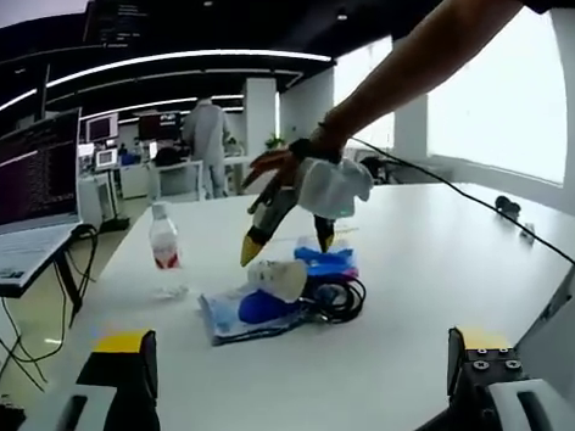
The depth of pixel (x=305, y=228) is 786 millimeters.
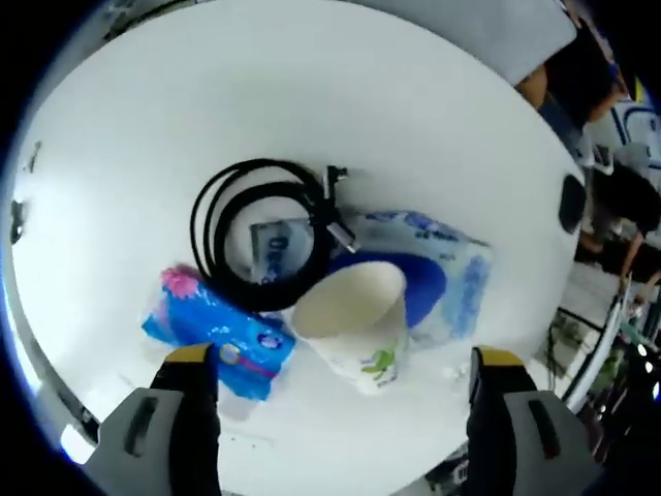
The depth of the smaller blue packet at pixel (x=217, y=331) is 154 millimeters.
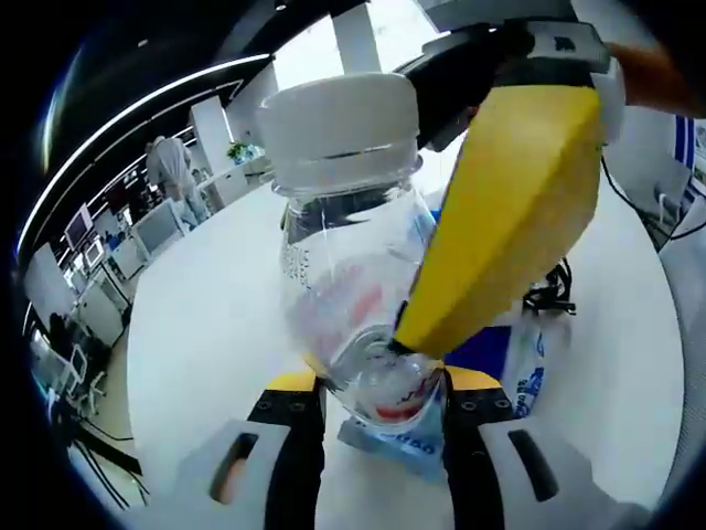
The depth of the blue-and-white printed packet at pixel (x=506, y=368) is 149 millimeters.
